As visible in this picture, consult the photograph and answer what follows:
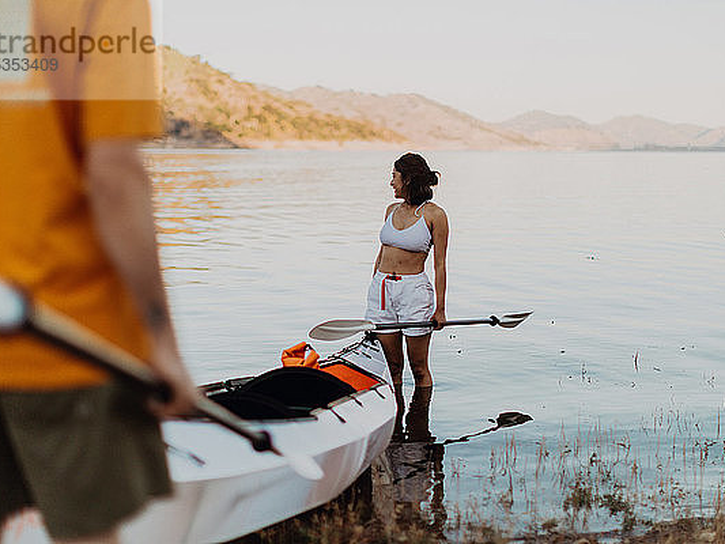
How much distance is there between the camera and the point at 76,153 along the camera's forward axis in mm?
1958

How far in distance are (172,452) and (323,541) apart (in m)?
1.02

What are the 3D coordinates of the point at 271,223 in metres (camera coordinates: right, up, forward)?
(-3.09, 1.64, 32.29)

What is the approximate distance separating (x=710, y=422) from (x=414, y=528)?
477 centimetres

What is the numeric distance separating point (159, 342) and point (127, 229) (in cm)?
24

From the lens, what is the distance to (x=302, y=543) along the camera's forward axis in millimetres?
5173

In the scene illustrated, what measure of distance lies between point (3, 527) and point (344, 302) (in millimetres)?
14408

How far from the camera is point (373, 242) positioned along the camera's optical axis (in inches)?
1061

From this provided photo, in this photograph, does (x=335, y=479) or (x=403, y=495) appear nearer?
(x=335, y=479)

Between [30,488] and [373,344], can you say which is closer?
[30,488]

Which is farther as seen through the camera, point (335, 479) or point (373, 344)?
point (373, 344)

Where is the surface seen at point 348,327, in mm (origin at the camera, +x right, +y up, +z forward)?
(-118, -477, 8250)

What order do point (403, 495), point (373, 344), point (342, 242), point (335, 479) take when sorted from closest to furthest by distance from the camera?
point (335, 479) → point (403, 495) → point (373, 344) → point (342, 242)

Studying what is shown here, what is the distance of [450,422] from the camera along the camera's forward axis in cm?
878

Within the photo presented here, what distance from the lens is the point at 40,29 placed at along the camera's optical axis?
76.3 inches

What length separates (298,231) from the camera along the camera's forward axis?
29.6 metres

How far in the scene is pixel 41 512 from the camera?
2.01m

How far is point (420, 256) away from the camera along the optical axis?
8.19m

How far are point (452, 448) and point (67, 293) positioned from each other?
6328 millimetres

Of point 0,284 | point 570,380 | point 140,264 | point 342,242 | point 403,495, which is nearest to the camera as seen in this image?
point 0,284

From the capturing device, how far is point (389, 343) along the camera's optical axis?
8.54 meters

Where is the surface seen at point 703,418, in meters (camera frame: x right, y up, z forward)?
(3.31, -1.42, 9.21)

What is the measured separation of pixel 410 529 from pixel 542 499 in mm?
1339
